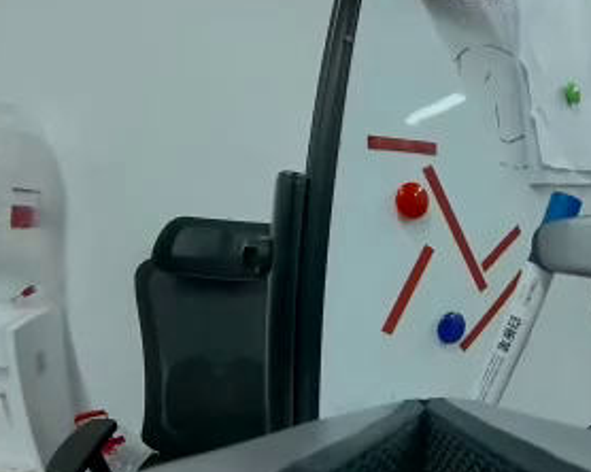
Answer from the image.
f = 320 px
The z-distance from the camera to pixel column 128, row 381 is 21.7 centimeters.
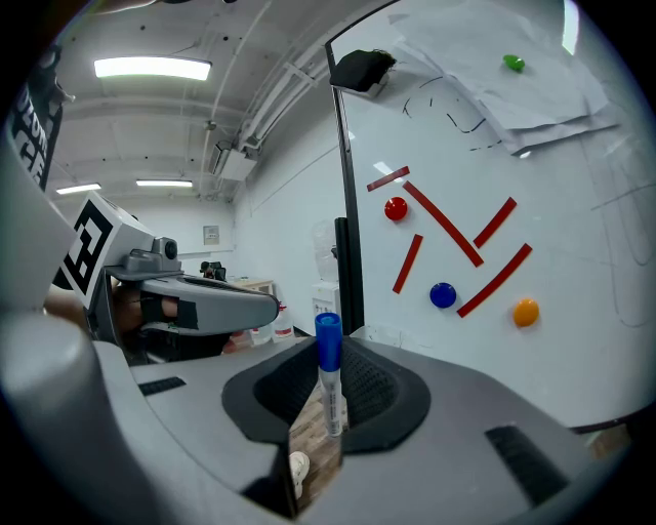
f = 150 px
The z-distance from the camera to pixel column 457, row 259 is 14.1 centimeters.
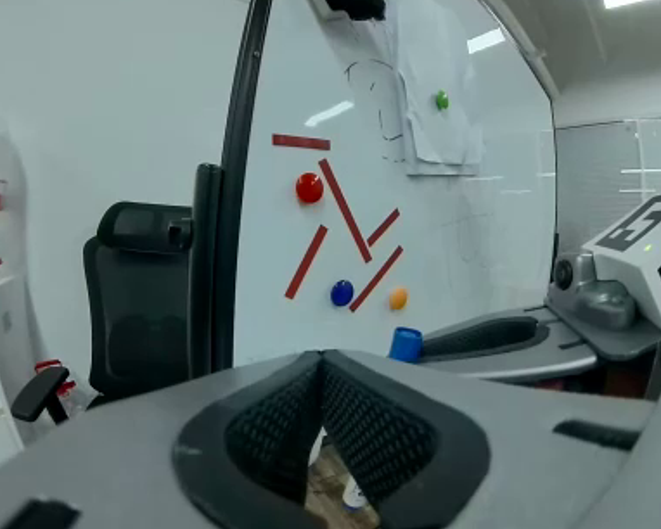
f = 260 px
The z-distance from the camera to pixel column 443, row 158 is 35.7 centimeters.
